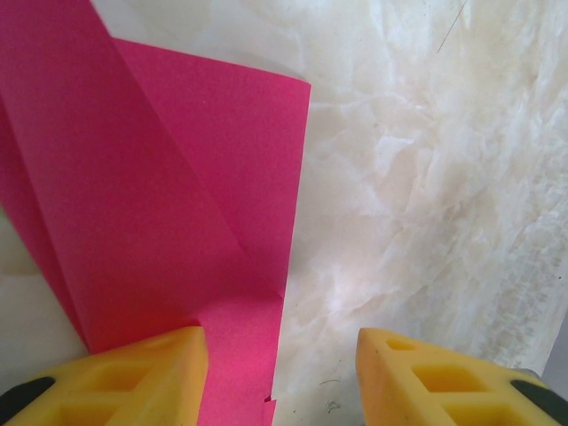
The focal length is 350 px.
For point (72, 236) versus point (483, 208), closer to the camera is point (72, 236).
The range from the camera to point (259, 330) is one hundred three millimetres.
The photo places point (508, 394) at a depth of sixty millimetres.
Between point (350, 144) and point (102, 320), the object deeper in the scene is point (350, 144).
